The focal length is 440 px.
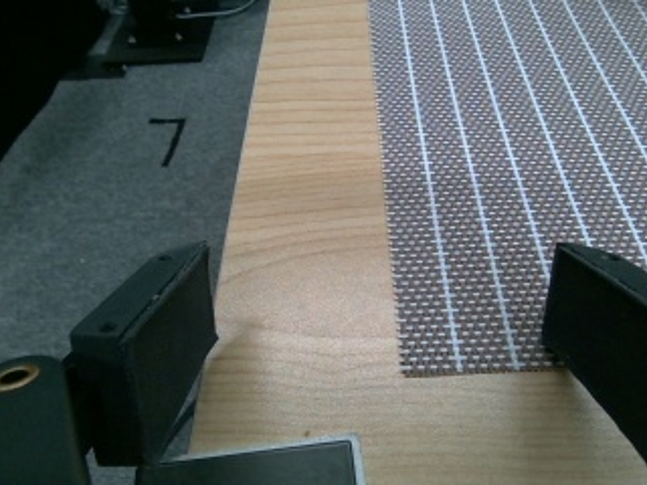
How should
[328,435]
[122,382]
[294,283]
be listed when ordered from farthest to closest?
1. [294,283]
2. [328,435]
3. [122,382]

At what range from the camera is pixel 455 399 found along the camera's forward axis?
0.10m

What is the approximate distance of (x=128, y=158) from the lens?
1090 mm

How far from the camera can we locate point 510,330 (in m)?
0.10

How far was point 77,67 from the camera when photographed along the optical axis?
128.0 centimetres

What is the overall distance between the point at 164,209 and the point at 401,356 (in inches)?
38.12

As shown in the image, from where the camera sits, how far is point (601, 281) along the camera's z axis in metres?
0.07

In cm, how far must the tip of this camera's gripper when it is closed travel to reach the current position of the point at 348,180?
3.3

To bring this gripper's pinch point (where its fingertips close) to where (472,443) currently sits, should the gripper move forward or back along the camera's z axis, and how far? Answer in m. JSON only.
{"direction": "back", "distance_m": 0.022}

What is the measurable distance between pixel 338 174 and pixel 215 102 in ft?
3.71

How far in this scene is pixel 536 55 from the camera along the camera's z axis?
0.501 ft

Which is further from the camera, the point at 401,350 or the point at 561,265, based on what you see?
the point at 401,350

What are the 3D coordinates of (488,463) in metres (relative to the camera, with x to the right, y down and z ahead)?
(0.034, 0.045, 0.088)

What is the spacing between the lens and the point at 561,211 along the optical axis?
11.8 cm

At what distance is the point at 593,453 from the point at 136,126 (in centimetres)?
124.1

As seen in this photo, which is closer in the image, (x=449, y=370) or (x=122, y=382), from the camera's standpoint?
(x=122, y=382)

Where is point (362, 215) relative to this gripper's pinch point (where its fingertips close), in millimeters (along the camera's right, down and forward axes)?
(-4, -14, 13)

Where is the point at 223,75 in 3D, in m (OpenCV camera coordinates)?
(-0.277, -0.464, 1.223)

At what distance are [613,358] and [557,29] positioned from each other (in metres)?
0.14

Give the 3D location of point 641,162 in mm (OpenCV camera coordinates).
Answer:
(93, -23, 123)

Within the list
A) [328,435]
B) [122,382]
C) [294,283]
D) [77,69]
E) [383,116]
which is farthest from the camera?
[77,69]

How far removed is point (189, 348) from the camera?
0.272 feet

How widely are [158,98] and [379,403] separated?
1.27 metres

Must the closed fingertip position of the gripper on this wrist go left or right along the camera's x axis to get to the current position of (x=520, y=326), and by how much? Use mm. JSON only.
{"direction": "right", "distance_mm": 32}

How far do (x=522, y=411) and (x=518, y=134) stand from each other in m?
0.08

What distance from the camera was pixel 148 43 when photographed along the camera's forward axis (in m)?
1.30

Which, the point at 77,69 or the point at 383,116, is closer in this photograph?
the point at 383,116
